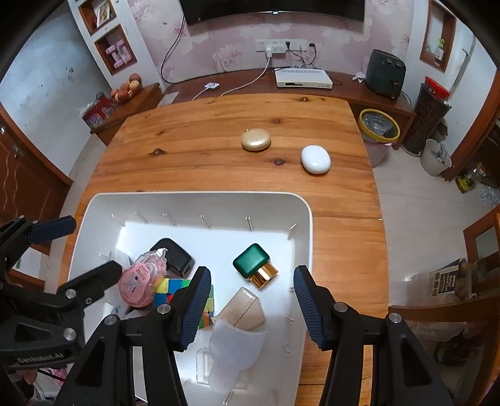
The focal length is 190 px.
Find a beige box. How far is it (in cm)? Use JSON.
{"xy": [245, 307], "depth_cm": 19.7}
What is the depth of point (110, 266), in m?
0.10
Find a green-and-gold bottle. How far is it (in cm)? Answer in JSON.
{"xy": [254, 261], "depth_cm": 20.4}
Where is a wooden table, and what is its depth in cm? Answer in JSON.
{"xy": [203, 149], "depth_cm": 33.6}
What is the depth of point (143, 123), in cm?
42.3
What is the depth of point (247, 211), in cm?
21.5
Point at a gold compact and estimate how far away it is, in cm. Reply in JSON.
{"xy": [256, 140], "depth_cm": 30.7}
